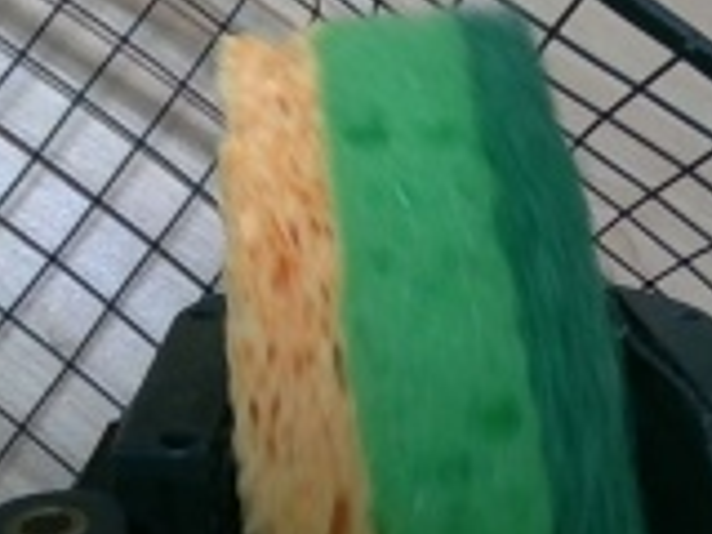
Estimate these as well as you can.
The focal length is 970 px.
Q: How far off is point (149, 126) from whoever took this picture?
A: about 172 mm
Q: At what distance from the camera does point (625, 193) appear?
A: about 181 mm
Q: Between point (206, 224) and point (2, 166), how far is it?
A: about 37 mm
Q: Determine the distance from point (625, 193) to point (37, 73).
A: about 109 mm
